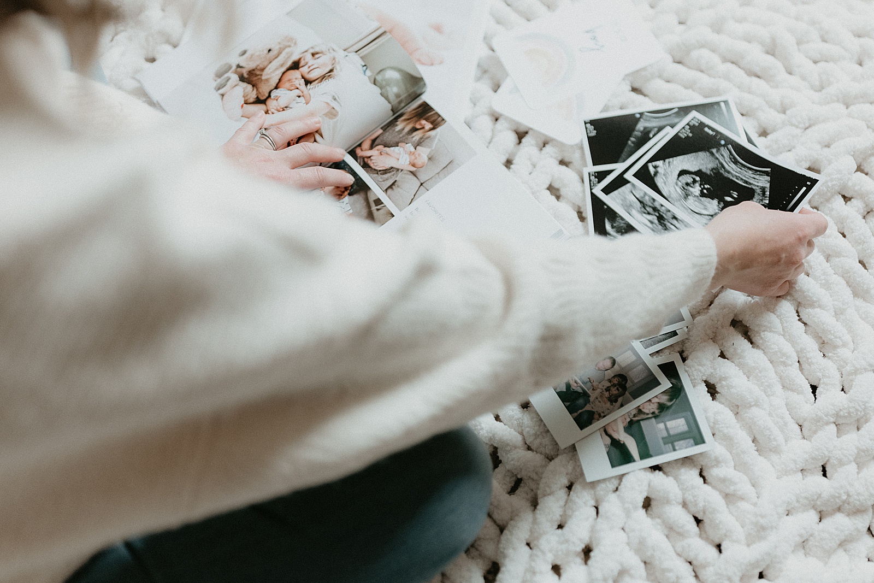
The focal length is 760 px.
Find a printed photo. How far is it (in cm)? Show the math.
Pixel: (716, 173)
Edge pixels: (637, 161), (815, 187)
Size in pixels = √((815 − 637)² + (187 − 161)²) = 180 px
True size ≈ 11.1 cm
Distance = focal length × true size / size in pixels = 760 × 11.1 / 180 = 46.9 cm
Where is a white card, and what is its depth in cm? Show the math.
Pixel: (557, 111)
Edge pixels: (495, 110), (606, 103)
Size in pixels = √((606 − 495)² + (110 − 103)²) = 111 px
True size ≈ 7.3 cm
Distance = focal length × true size / size in pixels = 760 × 7.3 / 111 = 50.0 cm
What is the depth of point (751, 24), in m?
0.494
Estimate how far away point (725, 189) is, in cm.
46.5
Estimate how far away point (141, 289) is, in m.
0.229
